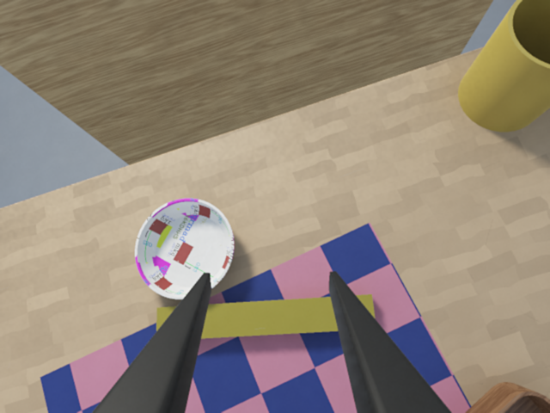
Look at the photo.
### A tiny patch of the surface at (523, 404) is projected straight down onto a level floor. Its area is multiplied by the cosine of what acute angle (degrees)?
0

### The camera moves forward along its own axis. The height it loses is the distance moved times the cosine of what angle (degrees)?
16

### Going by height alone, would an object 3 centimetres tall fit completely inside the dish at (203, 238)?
nope

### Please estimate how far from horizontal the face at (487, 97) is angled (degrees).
90

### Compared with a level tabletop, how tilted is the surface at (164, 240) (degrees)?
0

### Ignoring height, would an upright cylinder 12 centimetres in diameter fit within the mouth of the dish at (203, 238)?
nope

